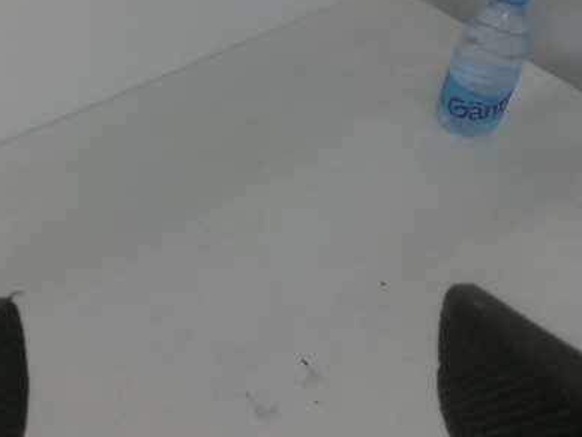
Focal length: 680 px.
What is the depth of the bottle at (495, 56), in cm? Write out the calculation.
Real span: about 5.8 cm
Opposite edges: (459, 42), (521, 66)
Span in pixels = sqrt((521 - 459)^2 + (66 - 42)^2) = 66 px
Depth = focal length * real span / span in pixels = 680 * 5.8 / 66 = 59.8 cm
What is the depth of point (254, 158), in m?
0.677
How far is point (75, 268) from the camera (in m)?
0.589
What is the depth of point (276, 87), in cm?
75.3
